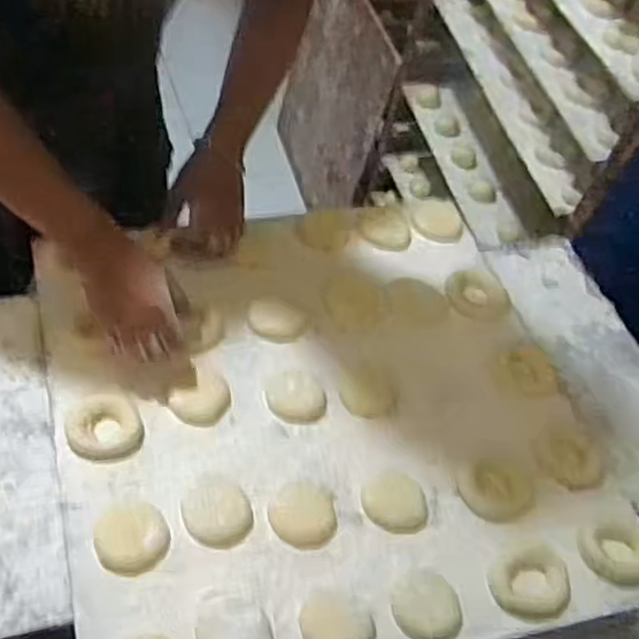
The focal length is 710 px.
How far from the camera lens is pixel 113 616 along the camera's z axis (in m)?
0.591

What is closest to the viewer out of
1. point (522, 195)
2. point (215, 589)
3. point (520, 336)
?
point (215, 589)

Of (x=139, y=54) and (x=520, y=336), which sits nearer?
(x=139, y=54)

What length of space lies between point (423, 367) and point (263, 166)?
1.640 m

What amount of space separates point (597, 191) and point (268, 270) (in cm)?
55.4

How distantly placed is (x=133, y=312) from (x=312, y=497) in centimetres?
25.7

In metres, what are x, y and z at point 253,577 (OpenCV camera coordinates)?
(-0.061, 0.238, 0.639)

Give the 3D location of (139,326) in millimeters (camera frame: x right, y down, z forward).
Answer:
(-180, 8, 699)

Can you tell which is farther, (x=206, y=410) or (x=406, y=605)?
(x=206, y=410)

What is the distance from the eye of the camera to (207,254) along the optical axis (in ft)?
2.804

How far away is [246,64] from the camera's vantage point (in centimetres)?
83.5

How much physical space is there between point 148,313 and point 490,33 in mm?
957

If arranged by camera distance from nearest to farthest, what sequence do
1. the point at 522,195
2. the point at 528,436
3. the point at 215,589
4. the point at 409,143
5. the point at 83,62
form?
the point at 215,589, the point at 83,62, the point at 528,436, the point at 522,195, the point at 409,143

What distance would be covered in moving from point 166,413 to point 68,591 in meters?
0.205

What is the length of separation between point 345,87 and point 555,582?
148.5 cm

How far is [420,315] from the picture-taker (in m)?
0.888

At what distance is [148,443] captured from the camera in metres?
0.709

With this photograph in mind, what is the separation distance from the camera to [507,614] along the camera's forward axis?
0.669 m

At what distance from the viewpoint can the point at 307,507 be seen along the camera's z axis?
2.302 feet

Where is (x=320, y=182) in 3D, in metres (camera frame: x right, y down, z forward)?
(-0.005, -0.377, 2.044)

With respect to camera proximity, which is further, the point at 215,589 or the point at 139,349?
the point at 139,349

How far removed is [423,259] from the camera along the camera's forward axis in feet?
3.183

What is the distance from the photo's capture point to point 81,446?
0.690 m
